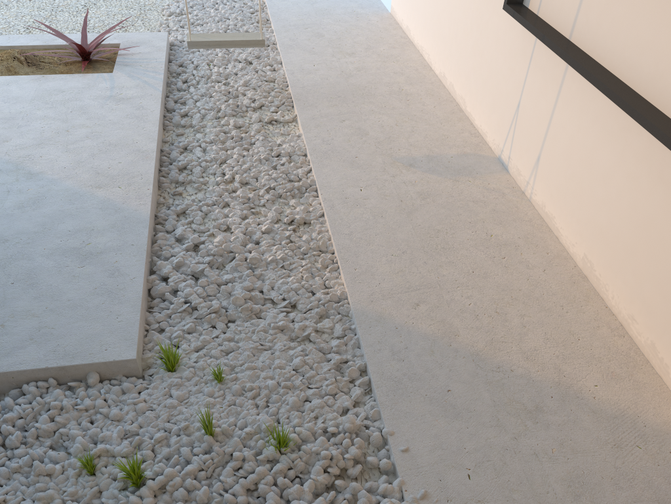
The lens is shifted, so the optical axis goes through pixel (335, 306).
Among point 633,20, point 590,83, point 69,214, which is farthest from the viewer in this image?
point 69,214

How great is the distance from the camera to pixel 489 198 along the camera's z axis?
302 centimetres

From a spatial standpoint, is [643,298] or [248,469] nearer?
[248,469]

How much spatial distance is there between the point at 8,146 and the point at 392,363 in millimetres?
2432

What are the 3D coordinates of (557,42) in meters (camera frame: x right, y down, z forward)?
(0.95, -1.14, 2.49)

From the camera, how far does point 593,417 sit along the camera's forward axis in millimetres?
2025

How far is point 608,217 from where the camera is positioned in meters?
2.39

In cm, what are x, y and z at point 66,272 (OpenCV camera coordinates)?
(-111, -14, 238)

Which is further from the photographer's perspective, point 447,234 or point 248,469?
point 447,234

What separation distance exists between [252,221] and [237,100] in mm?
1455

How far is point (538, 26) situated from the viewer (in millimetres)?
2630

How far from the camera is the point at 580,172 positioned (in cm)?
255

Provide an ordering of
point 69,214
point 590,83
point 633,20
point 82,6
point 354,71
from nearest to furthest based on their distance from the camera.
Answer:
point 633,20
point 590,83
point 69,214
point 354,71
point 82,6

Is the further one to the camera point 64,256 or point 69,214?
point 69,214

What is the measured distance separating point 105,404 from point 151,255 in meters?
0.84

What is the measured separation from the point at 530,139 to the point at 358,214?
0.97 metres

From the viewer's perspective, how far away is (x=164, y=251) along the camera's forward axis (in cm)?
257

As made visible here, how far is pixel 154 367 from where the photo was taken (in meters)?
2.15

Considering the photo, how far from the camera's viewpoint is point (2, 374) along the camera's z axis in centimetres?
200

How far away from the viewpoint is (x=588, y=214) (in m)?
2.53

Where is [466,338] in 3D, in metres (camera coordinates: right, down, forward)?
(0.52, 0.12, 2.28)

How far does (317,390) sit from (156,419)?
0.56 meters

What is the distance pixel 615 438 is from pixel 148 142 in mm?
2693
